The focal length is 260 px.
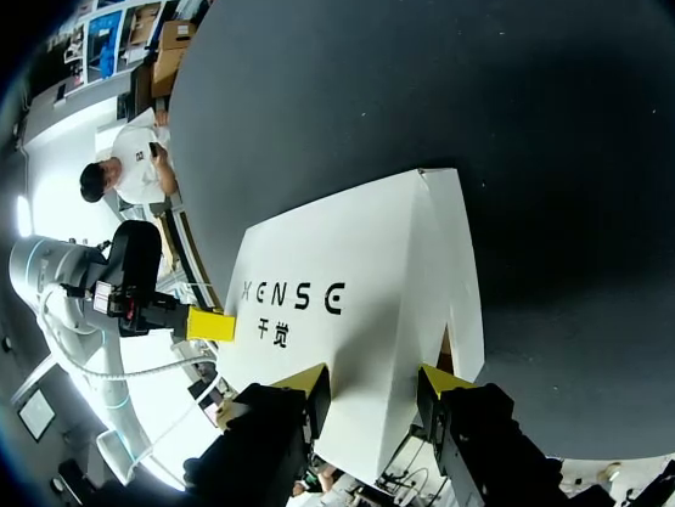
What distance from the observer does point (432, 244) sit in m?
0.110

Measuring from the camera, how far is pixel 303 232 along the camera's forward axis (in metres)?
0.172

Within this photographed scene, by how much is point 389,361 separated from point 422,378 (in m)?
0.019

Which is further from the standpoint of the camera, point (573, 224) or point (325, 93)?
point (325, 93)

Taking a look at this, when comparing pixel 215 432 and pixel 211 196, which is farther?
pixel 215 432

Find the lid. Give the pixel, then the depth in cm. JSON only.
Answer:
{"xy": [350, 274], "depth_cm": 12.8}

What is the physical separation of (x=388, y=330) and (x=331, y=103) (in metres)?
0.163

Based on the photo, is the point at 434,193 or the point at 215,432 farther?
the point at 215,432

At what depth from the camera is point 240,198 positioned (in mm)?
329

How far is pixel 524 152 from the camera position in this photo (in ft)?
0.318

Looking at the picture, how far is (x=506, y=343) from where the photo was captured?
0.139 meters

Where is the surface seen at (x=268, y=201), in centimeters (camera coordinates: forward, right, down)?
(27.7, -7.9, -5.9)

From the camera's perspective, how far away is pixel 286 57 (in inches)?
7.18

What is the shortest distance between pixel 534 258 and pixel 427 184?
0.074m

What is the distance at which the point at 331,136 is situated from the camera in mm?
182

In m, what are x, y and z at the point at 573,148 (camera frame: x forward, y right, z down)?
(0.076, 0.111, -0.054)

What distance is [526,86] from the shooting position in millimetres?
81

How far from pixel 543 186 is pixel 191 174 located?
1.926 feet
